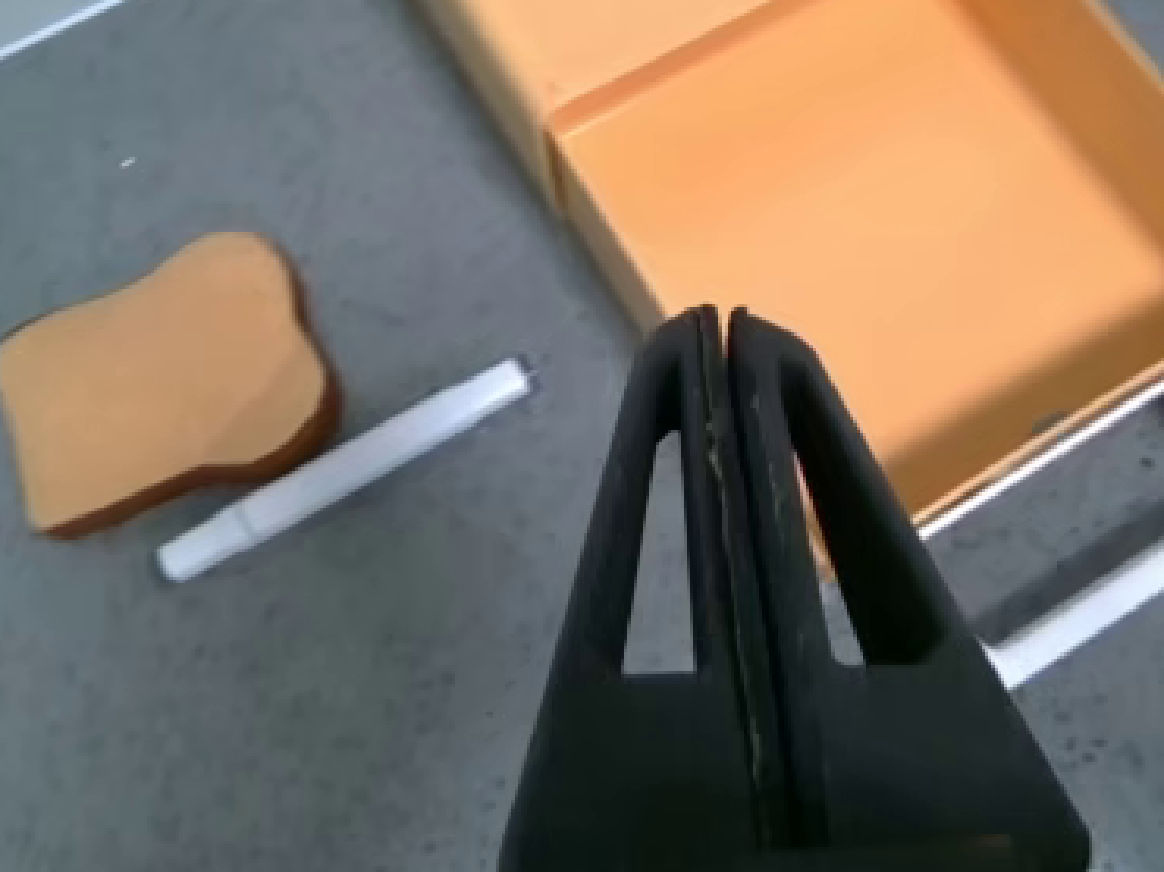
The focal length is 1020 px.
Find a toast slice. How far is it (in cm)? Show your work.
Location: (164, 384)
Edges: (14, 443), (309, 329)
Apparent span = √((309 - 14)² + (443 - 329)²) = 316 px
Physical span ≈ 11.2 cm
Depth = focal length · physical span / apparent span = 1020 · 11.2 / 316 = 36.2 cm
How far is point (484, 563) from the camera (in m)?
0.362
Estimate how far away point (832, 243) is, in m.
0.395
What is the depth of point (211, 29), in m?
0.443
